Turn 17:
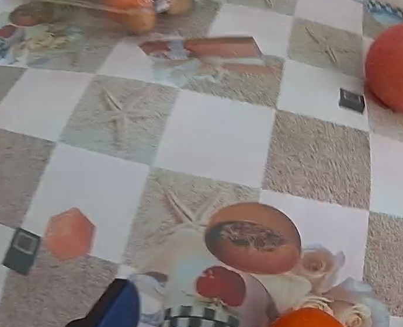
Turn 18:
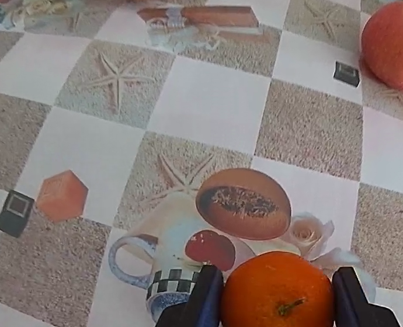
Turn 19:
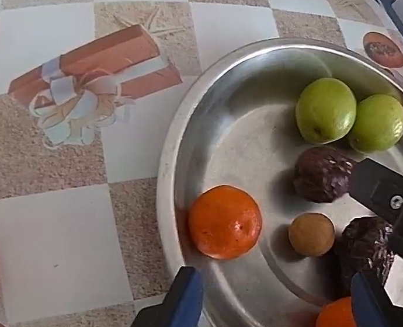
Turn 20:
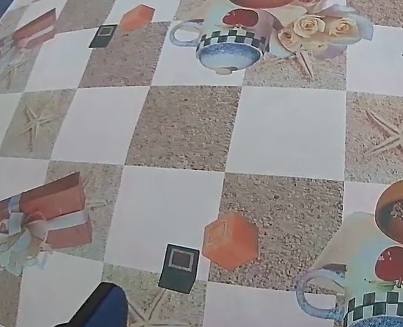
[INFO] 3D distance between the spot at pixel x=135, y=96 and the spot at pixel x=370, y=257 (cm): 18.1
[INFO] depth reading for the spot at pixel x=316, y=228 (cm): 17.5
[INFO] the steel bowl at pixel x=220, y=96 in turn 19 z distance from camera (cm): 19.6
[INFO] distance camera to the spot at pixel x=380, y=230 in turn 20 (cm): 16.4
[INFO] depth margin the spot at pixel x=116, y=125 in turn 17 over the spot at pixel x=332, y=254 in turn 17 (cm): 4.2
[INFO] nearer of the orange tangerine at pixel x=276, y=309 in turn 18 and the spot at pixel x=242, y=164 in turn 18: orange tangerine at pixel x=276, y=309 in turn 18
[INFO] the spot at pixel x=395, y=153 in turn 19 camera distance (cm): 24.6
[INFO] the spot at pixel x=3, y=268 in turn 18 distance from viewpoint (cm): 17.4
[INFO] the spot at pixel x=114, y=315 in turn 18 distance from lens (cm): 16.8
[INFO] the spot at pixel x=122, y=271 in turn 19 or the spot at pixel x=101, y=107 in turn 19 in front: spot at pixel x=122, y=271 in turn 19
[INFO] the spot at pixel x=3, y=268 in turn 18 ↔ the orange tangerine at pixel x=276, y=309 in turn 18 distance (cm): 15.5
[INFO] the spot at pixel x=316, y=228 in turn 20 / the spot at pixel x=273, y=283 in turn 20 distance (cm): 3.6
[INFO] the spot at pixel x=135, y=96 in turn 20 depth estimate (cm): 24.5
